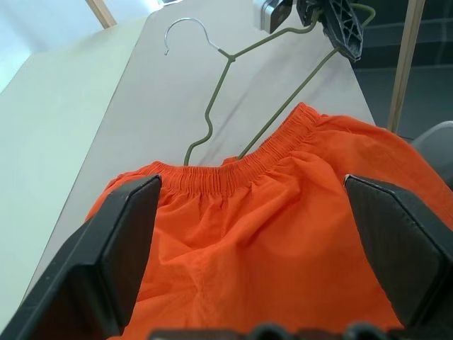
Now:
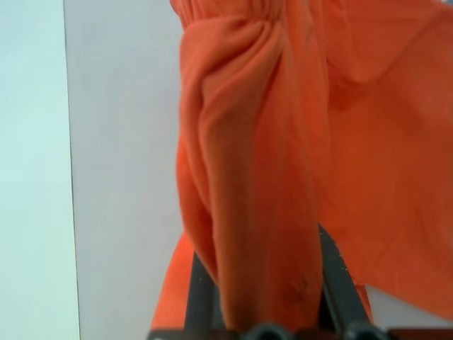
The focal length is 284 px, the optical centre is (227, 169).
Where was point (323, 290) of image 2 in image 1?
on the gripper
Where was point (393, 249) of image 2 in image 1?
out of view
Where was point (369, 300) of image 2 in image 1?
out of view
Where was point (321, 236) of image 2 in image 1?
on the gripper
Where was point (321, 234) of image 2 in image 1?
on the gripper
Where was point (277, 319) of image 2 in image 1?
on the gripper
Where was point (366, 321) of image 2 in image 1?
on the gripper
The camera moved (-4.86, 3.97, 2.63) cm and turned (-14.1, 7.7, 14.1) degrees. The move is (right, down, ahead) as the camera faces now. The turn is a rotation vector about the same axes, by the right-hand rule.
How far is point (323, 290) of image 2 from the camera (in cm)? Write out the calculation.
Same point in image 1: it moves with the camera, so can't triangulate
Estimated depth ≈ 6.5 cm
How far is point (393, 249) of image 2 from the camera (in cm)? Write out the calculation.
Same point in image 1: out of view, so can't triangulate
Estimated depth ≈ 17.5 cm
